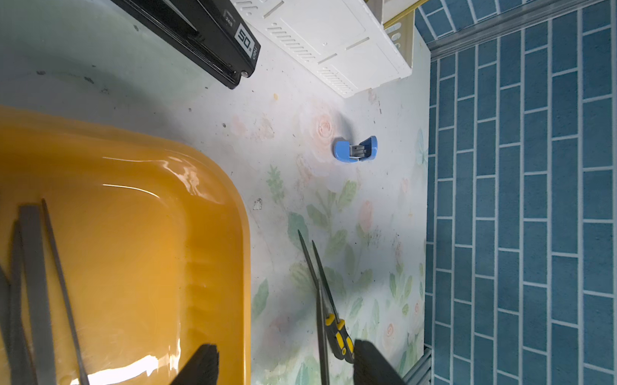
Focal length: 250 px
**Question:** Between the spot at (x=551, y=8) and the spot at (x=319, y=89), which is at greater depth?
**Answer:** the spot at (x=551, y=8)

**Question:** Which is closer to the camera if you compare the spot at (x=197, y=29) and the spot at (x=248, y=99)?
**Answer:** the spot at (x=197, y=29)

**Question:** Which sits in front relative to the camera, the spot at (x=177, y=61) or the spot at (x=510, y=232)?
**Answer:** the spot at (x=177, y=61)

